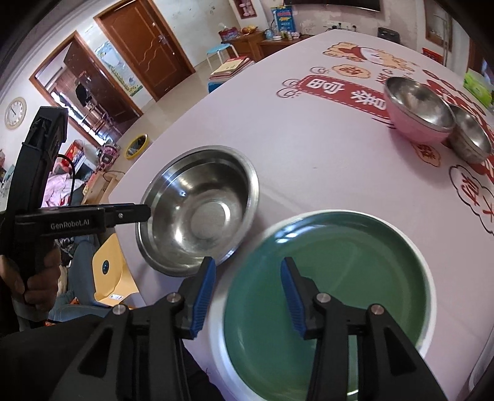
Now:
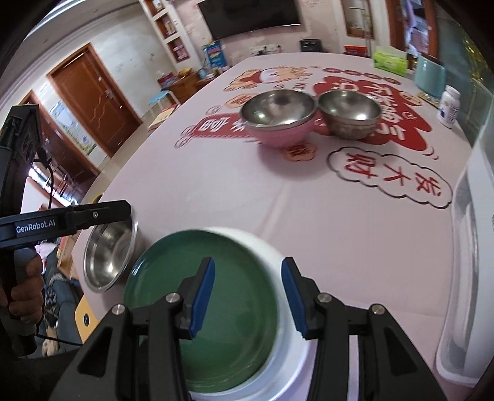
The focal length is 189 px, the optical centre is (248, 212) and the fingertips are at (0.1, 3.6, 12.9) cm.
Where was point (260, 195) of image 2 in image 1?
[401, 188]
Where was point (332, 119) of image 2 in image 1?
[461, 136]
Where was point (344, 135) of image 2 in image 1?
[462, 154]
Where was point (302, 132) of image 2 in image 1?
[442, 138]
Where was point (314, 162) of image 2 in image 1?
[440, 170]
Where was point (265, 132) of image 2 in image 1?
[418, 124]
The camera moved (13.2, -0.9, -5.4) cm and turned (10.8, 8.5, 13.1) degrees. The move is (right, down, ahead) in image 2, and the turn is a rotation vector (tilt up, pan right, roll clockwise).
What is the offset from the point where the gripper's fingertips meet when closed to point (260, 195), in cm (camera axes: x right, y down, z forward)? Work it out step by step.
Match in image 1: (401, 188)
Lens distortion: too large to triangulate
Depth by eye: about 25.4 cm
Right of the camera = (x - centre x) * depth / focal length = (260 - 248) * 25.4 / 189 = 1.6 cm
Down from the camera = (y - centre y) * depth / focal length = (195 - 212) * 25.4 / 189 = -2.3 cm
From the fingertips = (right, down, depth) - fingertips = (1.6, -2.3, 25.4) - (0.1, 3.6, 12.9) = (1.5, -5.9, 12.5) cm
If I closed now, would that point be between the fingertips? no
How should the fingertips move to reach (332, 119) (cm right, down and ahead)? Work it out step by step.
Match in image 1: (461, 136)
Lens distortion: too large to triangulate
Depth by eye: about 22.9 cm
Right of the camera: about 12.2 cm
Down from the camera: about -13.5 cm
From the fingertips = (right, down, depth) - fingertips = (12.2, -13.5, 22.9) - (0.1, 3.6, 12.9) = (12.1, -17.1, 10.0) cm
If I closed now, would that point be between the fingertips? no
